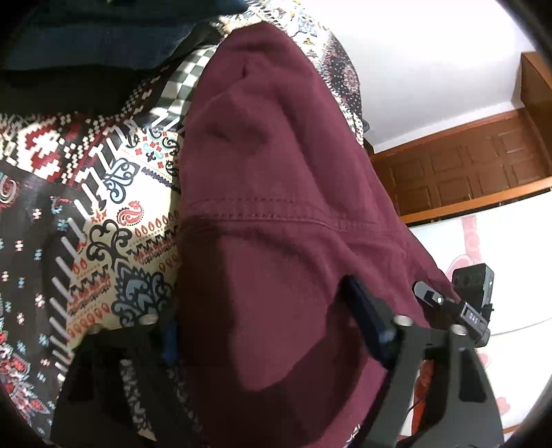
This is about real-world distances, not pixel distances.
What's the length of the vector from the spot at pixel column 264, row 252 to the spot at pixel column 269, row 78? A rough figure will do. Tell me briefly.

Looks like 10 cm.

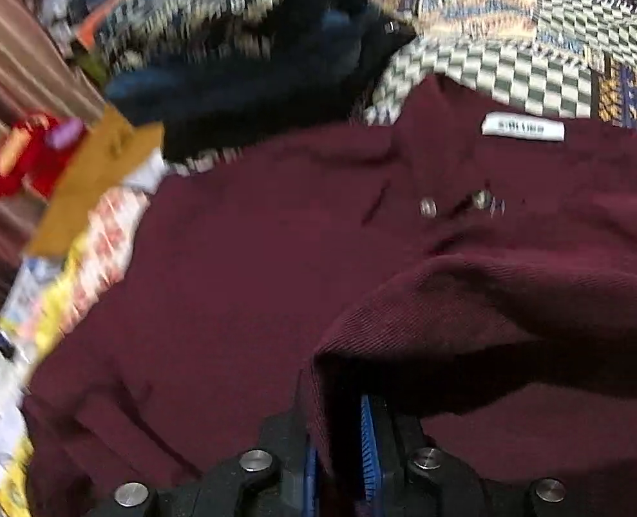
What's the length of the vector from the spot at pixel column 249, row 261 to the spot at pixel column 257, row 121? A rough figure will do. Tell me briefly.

Looks like 18 cm.

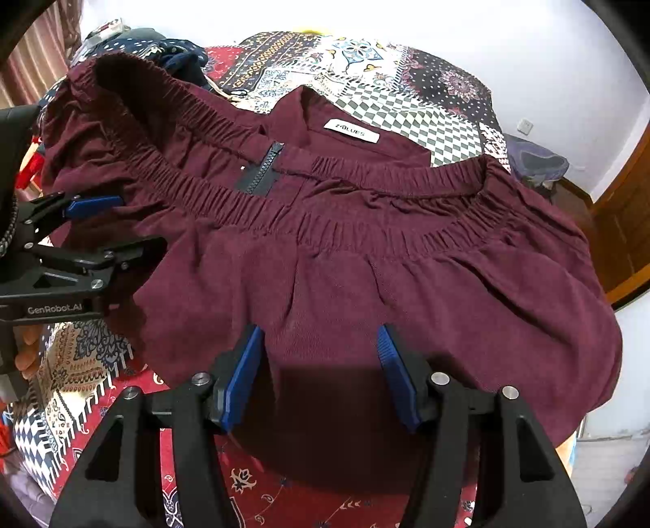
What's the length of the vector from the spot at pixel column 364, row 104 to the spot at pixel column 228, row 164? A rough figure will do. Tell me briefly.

Looks like 27 cm.

